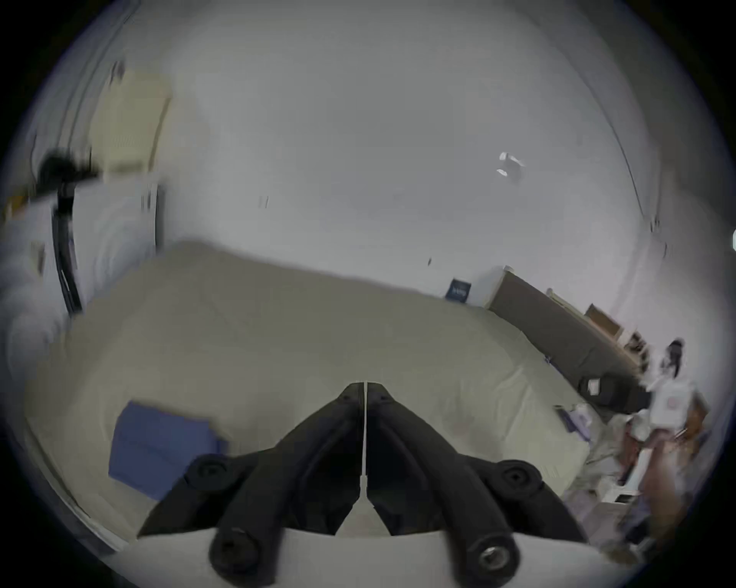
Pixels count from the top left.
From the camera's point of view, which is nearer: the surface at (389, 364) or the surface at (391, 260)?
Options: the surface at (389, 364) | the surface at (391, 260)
the surface at (389, 364)
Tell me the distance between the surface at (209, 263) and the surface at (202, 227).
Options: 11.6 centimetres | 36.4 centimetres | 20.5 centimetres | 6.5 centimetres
20.5 centimetres
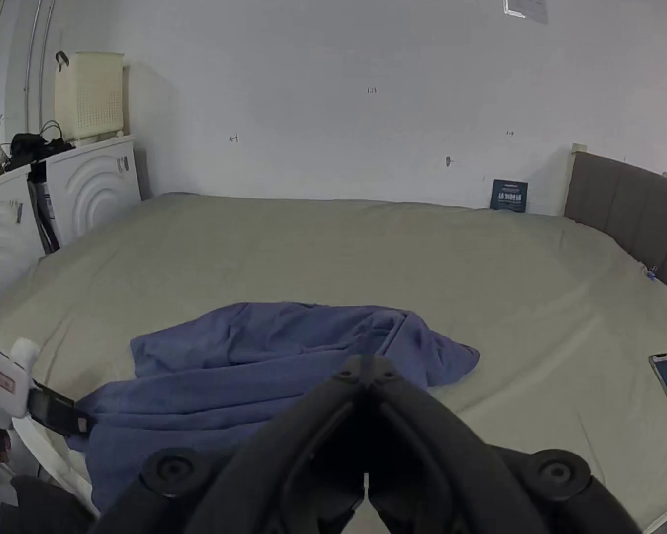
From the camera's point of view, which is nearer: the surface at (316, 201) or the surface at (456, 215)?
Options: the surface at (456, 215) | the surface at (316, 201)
the surface at (456, 215)
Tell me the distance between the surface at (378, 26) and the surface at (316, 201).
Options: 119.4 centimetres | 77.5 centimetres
77.5 centimetres
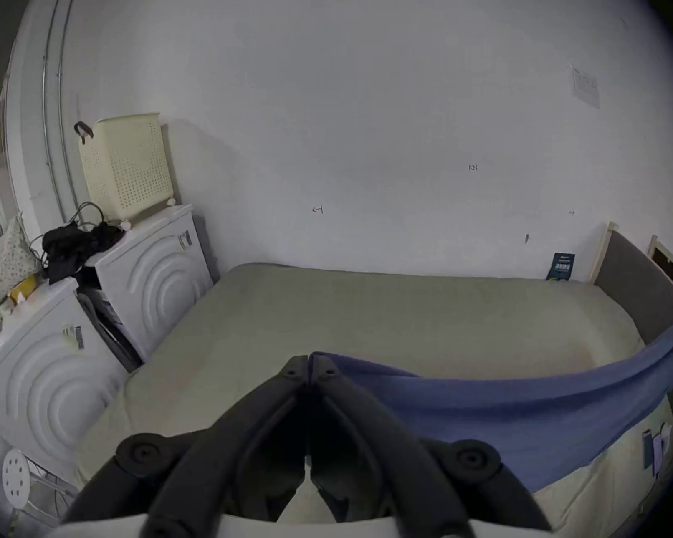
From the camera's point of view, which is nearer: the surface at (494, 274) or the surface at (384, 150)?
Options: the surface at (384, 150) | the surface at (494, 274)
the surface at (384, 150)
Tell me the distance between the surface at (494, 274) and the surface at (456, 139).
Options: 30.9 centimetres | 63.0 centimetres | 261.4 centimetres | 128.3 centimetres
63.0 centimetres
